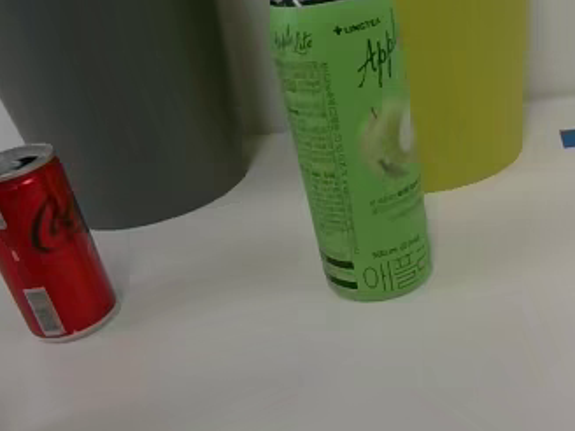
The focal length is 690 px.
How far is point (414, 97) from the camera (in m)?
0.46
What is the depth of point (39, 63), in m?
0.46
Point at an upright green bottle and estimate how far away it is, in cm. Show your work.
Pixel: (349, 109)
Opposite edges: (284, 105), (407, 82)
Apparent span = √((407 - 284)² + (105 - 82)²) = 125 px
Actual span ≈ 6.2 cm
Depth = focal length · actual span / apparent span = 690 · 6.2 / 125 = 34.2 cm
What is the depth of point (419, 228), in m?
0.38
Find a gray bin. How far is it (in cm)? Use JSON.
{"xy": [120, 48], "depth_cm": 46.0}
